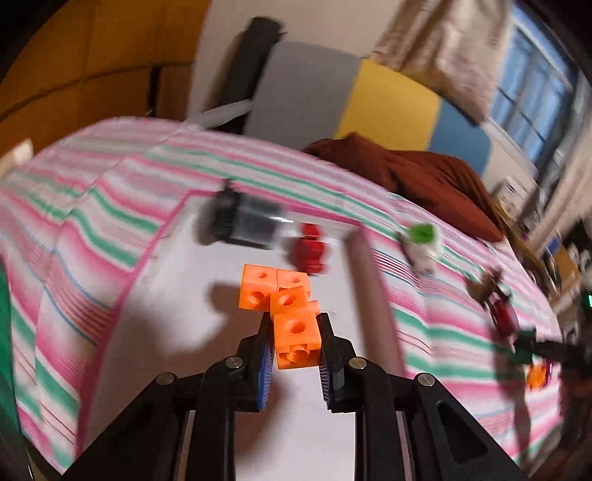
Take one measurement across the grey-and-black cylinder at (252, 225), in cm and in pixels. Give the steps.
True span ≈ 6.7 cm
Opposite edges: (211, 205), (281, 239)
Apparent span = sqrt((281 - 211)^2 + (239 - 205)^2) = 78 px
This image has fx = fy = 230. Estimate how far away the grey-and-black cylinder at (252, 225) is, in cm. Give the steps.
Depth = focal length * true span / apparent span = 230 * 6.7 / 78 = 19.8 cm
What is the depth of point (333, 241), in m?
0.242
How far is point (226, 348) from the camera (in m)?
0.138
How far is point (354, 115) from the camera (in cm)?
74.4
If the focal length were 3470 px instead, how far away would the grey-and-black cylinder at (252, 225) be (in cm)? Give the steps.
Depth = focal length * true span / apparent span = 3470 * 6.7 / 78 = 298.1 cm
